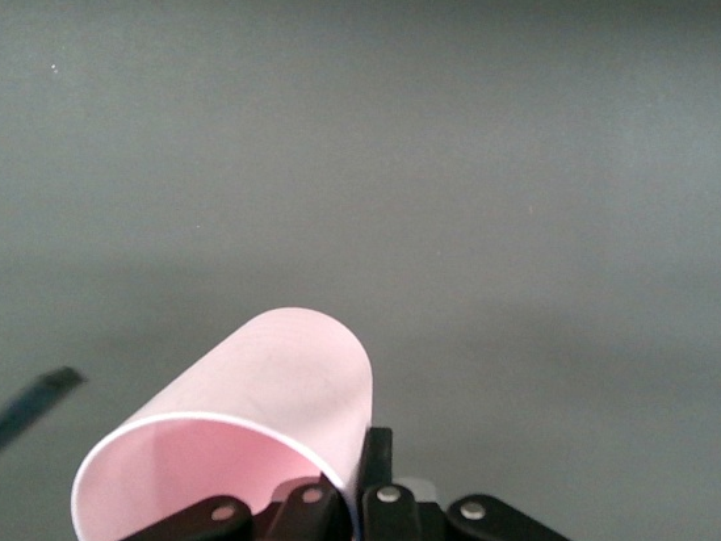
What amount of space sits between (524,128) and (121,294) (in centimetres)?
36.2

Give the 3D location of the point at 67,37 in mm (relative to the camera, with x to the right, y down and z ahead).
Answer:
(-223, -177, 401)

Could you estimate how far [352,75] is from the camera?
0.393 m

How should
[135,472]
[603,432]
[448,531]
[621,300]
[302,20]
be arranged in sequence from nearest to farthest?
[448,531] → [135,472] → [302,20] → [621,300] → [603,432]

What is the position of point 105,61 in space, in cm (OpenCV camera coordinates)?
(-19.5, -16.1, 40.3)

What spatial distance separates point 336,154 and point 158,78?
5.86 inches

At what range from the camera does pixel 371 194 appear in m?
0.412

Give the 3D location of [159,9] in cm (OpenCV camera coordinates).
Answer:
(-15.0, -19.5, 39.2)

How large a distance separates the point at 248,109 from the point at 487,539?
0.371m

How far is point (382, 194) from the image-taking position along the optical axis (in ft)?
1.350

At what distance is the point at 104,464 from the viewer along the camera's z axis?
0.155 meters

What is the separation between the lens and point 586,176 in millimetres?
398

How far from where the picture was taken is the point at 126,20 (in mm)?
395

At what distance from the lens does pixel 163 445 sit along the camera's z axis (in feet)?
0.617

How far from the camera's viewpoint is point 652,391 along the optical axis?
0.434m

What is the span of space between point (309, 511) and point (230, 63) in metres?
0.365

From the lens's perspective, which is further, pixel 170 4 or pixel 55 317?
pixel 55 317

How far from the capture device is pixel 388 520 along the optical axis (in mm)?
107

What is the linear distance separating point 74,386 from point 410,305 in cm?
31.2

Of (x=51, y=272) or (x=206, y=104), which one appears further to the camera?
(x=51, y=272)

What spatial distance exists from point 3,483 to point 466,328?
0.465m

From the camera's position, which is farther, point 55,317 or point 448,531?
point 55,317

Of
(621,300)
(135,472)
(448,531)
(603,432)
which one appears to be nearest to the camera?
(448,531)
